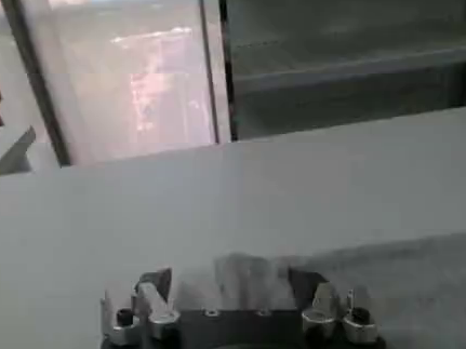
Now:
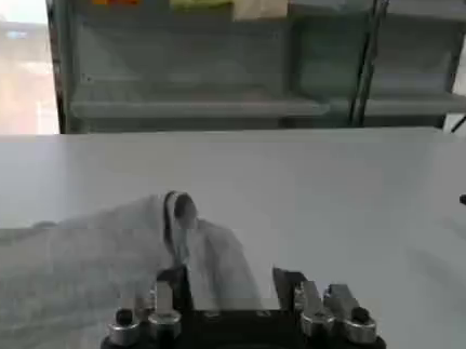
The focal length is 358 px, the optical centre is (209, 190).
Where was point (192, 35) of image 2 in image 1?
out of view
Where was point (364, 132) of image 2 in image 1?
out of view
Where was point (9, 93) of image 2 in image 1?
[142, 74]
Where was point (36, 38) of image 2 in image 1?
[165, 9]
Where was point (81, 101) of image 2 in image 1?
[239, 74]
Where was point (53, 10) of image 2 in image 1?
out of view
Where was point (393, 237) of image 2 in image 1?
out of view
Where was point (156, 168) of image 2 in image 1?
out of view
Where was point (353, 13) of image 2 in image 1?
out of view
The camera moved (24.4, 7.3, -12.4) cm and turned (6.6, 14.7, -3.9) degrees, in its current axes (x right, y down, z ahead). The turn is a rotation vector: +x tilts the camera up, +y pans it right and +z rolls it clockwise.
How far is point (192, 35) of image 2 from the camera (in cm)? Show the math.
Match in image 1: out of view, so can't triangulate
Depth by eye ≈ 143.3 cm
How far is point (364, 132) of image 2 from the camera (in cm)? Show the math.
Match in image 1: out of view, so can't triangulate
Depth by eye ≈ 72.0 cm
